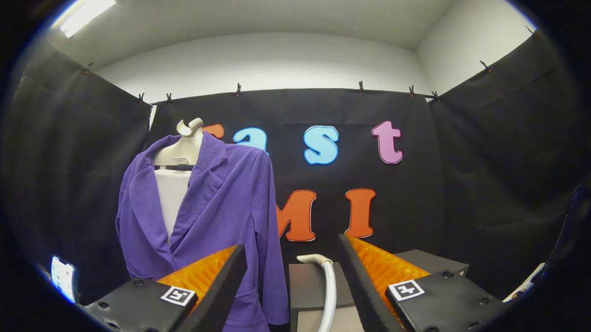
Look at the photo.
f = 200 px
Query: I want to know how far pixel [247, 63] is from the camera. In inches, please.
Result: 67.8 in.
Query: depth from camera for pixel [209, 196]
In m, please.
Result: 0.397 m.
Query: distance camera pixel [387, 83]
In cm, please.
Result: 174.5 cm.
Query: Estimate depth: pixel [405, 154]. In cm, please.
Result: 111.3 cm.
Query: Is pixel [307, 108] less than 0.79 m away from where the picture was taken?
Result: No.
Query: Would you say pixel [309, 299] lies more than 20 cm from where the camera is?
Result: Yes.
